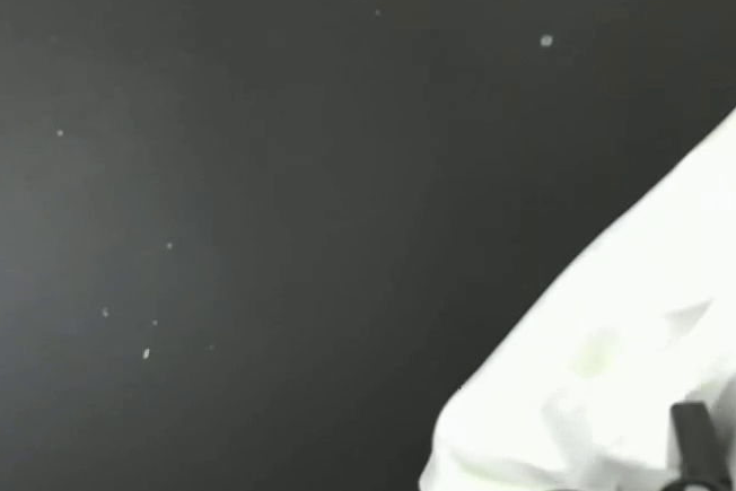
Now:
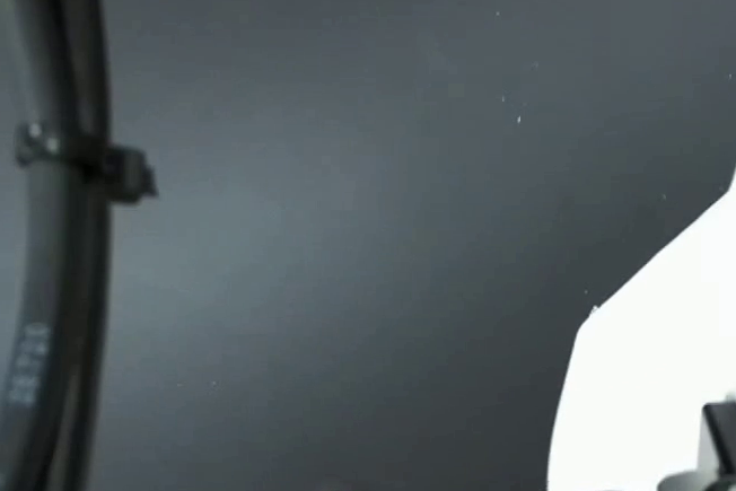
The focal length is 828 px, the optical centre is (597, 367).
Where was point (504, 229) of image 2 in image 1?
out of view
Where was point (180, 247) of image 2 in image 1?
out of view
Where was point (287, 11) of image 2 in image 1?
out of view
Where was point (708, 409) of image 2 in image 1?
moved
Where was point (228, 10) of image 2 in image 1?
out of view
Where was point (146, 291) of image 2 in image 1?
out of view
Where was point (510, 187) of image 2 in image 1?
[153, 478]
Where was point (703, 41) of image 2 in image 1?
[533, 201]
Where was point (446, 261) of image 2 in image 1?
out of view
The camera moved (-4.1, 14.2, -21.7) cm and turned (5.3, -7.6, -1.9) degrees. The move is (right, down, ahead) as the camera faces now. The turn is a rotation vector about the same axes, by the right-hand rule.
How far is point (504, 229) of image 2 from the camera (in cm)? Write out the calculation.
Same point in image 1: out of view, so can't triangulate
Depth: about 44.8 cm
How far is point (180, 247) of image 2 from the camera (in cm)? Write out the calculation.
Same point in image 1: out of view, so can't triangulate
Depth: about 47.4 cm
